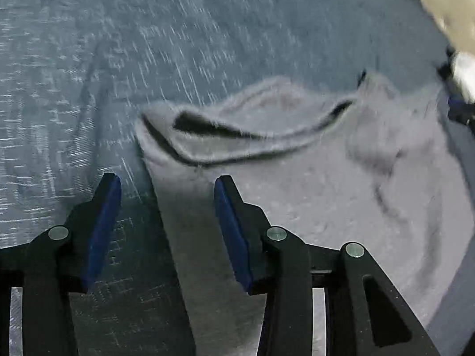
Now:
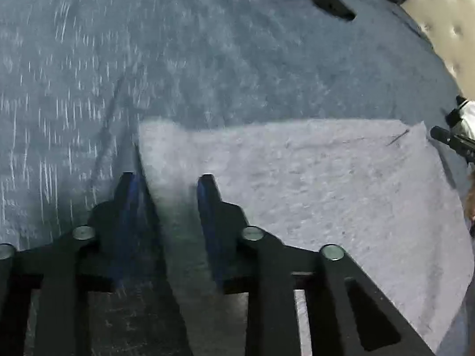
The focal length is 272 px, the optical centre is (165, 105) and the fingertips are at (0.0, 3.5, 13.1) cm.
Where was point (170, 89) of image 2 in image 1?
[143, 51]
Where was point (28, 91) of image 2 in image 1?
[19, 67]
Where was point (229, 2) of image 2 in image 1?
out of view
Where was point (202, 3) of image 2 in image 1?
out of view
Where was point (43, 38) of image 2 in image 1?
[28, 22]
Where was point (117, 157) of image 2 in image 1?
[96, 110]
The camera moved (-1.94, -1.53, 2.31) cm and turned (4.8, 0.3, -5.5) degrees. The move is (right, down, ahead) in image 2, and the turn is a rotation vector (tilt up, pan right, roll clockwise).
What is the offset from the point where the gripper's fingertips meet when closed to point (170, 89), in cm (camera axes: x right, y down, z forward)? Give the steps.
Match in image 1: (143, 51)
Lens distortion: small
With the camera's turn undone = (143, 51) rotated by (-4.8, -0.3, 5.5) degrees = (146, 72)
Disparity in x = 146 - 170 = -24 px
Pixels from centre = 146 - 165 = -19 px
Depth = (focal length * move right - pixels from centre * move ahead) / disparity = (272 * (-1.94) - (-19) * 2.31) / (-24) = (-527.68 - (-43.89)) / (-24) = -483.79 / (-24) = 20.2 cm
Right of the camera = (x - centre x) * depth / focal length = (170 - 165) * 20.2 / 272 = 0.4 cm
Down from the camera = (y - centre y) * depth / focal length = (89 - 105) * 20.2 / 272 = -1.2 cm
Offset = (right, down, depth) - fingertips = (0.4, -1.2, 20.2) - (0.0, 3.5, 13.1) = (0.4, -4.7, 7.1) cm
Is that point where the fingertips would close? no
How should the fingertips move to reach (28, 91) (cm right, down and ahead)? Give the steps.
Match in image 1: (19, 67)
Lens distortion: too large to triangulate
Estimated depth: about 15.9 cm
Right of the camera: about -8.8 cm
Down from the camera: about -0.9 cm
Offset = (right, down, depth) - fingertips = (-8.8, -0.9, 15.9) - (0.0, 3.5, 13.1) = (-8.8, -4.4, 2.8) cm
Is that point where the fingertips would close? no
